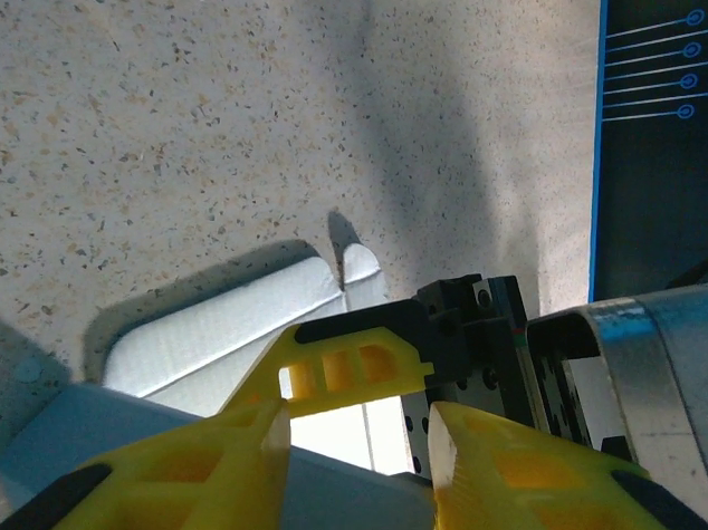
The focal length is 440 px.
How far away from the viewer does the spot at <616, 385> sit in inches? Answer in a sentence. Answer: The spot at <616, 385> appears at a camera distance of 2.7 in.
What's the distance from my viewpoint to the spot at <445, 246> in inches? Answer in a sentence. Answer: The spot at <445, 246> has a depth from the camera of 12.7 in.
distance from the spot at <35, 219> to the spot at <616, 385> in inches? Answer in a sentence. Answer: As the crow flies, the spot at <35, 219> to the spot at <616, 385> is 6.3 in.
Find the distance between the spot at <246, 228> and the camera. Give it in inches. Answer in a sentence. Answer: The distance between the lens and the spot at <246, 228> is 7.6 in.
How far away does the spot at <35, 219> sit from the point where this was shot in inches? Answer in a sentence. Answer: Relative to the camera, the spot at <35, 219> sits at a depth of 5.3 in.
